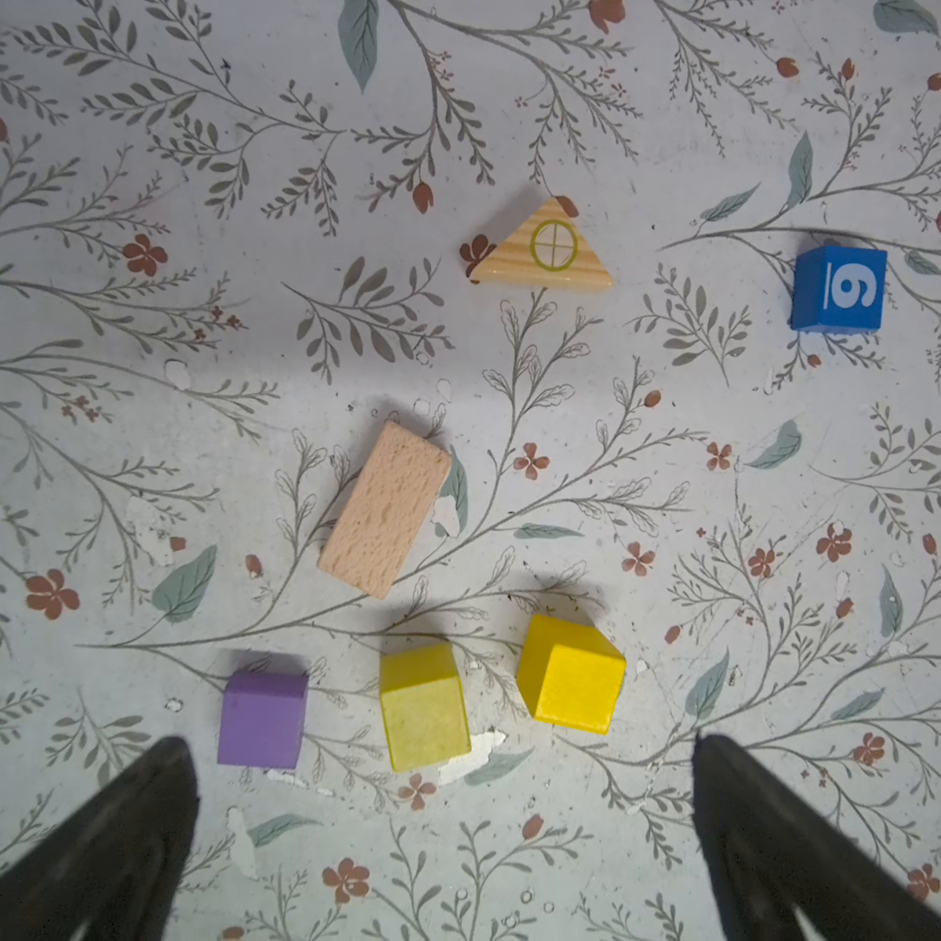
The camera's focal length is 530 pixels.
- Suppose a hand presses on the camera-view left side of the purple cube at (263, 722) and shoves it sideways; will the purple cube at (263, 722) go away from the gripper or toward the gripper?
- toward the gripper
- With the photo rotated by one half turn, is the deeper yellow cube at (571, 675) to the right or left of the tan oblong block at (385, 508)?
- left
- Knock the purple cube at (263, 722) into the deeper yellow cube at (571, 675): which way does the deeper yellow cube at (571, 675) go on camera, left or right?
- right
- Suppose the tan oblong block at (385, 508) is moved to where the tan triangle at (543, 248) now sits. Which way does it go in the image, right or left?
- right
